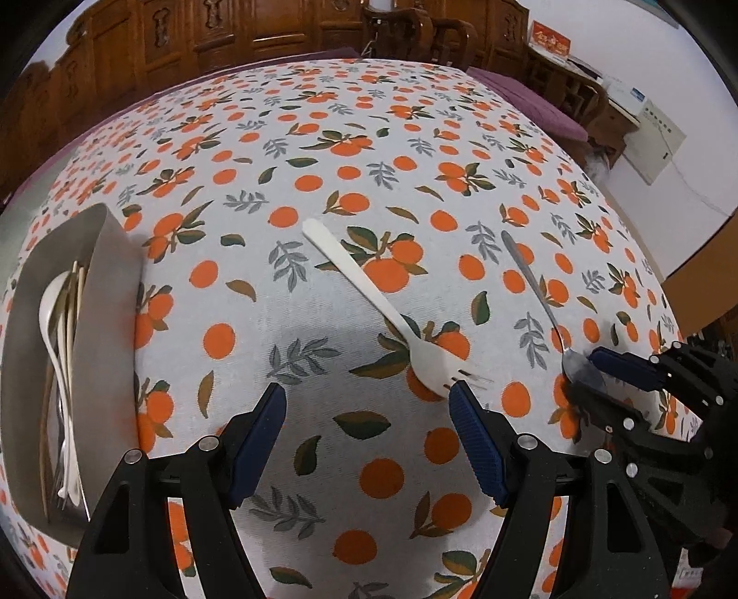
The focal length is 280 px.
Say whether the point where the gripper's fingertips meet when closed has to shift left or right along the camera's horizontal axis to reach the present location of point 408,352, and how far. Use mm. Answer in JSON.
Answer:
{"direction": "right", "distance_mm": 22}

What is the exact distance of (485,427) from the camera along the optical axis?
3.31 inches

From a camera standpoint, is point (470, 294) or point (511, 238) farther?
point (511, 238)

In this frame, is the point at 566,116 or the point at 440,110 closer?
the point at 440,110

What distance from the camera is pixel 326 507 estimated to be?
0.368ft

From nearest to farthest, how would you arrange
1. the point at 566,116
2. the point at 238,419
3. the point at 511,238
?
the point at 238,419 → the point at 511,238 → the point at 566,116

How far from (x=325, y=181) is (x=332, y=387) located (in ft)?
0.512

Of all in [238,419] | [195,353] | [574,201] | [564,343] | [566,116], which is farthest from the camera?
[566,116]

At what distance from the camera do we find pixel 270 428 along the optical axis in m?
0.098

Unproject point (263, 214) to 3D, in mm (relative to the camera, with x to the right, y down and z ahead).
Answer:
(-75, -70, 184)

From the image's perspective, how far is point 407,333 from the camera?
15.5 centimetres

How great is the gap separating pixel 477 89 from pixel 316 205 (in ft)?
1.513

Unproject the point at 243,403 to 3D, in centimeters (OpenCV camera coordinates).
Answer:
(-6.4, 4.6, 13.0)

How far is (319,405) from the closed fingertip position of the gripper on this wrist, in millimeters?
27

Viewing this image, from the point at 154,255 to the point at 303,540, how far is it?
0.678 ft

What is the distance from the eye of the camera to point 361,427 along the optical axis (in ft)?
0.431

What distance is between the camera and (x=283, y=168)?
20.8cm

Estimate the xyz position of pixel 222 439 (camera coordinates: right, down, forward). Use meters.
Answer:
(-0.048, 0.041, 0.078)

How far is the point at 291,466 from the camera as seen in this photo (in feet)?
0.392

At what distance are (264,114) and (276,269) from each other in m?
0.230

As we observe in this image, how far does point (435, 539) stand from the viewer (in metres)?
0.107

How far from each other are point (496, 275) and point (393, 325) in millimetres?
83

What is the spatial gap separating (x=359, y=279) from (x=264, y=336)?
2.52 inches

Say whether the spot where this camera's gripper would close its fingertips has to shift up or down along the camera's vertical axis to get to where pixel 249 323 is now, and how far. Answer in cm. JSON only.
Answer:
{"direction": "up", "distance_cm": 2.9}

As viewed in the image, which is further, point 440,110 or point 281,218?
point 440,110

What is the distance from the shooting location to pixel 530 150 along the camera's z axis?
11.08 inches

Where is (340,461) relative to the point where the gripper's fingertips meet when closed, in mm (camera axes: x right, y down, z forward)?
(-13, 37, -7)
